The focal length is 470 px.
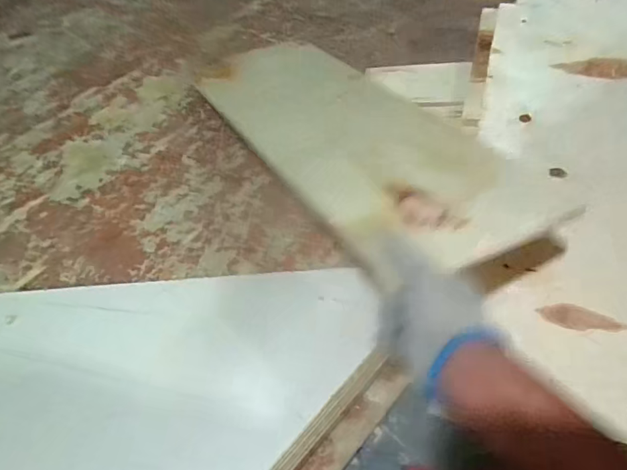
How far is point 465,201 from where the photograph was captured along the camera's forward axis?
0.482m

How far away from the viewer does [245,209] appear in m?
0.716

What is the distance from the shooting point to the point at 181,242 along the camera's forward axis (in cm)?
68.9

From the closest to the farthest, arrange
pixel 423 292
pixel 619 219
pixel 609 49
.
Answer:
pixel 423 292 < pixel 619 219 < pixel 609 49

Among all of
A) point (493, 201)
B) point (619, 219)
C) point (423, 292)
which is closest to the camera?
point (423, 292)

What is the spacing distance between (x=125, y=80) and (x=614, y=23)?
84.4 cm

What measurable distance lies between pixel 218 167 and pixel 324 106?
20.4 cm

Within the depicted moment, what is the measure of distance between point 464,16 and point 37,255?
2.970 ft

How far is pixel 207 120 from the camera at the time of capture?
0.837 meters

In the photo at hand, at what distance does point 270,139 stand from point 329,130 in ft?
0.263

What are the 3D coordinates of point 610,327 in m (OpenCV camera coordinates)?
(0.341, 0.106, 0.537)

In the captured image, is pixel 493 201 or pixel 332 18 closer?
pixel 493 201

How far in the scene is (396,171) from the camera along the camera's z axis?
52.7 centimetres

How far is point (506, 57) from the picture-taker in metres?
0.717

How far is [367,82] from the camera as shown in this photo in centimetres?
75.0

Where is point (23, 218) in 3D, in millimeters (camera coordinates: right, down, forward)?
(-446, -25, 718)

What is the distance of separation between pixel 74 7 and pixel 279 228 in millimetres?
824

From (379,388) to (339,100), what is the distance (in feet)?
1.371

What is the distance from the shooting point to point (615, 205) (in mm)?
592

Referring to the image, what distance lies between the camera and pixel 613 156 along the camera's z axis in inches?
24.64

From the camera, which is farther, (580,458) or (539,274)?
(539,274)

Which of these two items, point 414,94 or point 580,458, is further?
point 414,94

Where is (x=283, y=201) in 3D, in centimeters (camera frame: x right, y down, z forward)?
(-4.6, -5.2, 71.3)
